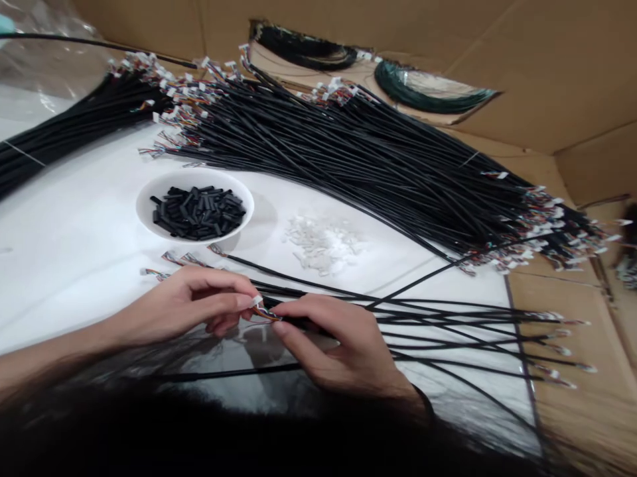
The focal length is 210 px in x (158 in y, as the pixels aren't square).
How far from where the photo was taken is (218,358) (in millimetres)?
196

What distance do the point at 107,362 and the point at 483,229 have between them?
0.46 m

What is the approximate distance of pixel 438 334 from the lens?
11.55 inches

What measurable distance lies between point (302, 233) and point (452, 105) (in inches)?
19.18

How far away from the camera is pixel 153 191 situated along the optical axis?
0.19 meters

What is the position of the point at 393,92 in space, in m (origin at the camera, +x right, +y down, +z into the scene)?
(0.139, -0.378, 0.450)

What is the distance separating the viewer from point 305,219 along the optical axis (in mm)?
282

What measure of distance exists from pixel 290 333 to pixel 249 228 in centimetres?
16.3

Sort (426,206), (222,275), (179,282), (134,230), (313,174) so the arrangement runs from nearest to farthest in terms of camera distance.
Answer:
(179,282)
(222,275)
(134,230)
(313,174)
(426,206)

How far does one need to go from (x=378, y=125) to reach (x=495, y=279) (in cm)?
35.9

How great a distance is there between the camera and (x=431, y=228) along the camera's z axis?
1.159 feet

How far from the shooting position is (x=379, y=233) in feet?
1.07

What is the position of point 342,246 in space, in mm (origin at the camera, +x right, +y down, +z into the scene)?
(28, 15, 295)

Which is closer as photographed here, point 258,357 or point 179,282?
point 179,282

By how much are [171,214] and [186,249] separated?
0.186 ft

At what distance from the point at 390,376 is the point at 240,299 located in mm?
131

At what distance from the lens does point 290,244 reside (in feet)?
0.88

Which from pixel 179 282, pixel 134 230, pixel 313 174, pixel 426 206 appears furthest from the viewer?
pixel 426 206

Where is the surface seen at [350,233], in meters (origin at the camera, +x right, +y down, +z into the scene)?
(0.040, -0.009, 0.304)

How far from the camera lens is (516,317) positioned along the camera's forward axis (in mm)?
351

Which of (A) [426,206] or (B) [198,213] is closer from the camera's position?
(B) [198,213]

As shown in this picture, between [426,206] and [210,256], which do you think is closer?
[210,256]

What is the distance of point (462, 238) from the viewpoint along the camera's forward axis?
0.36m
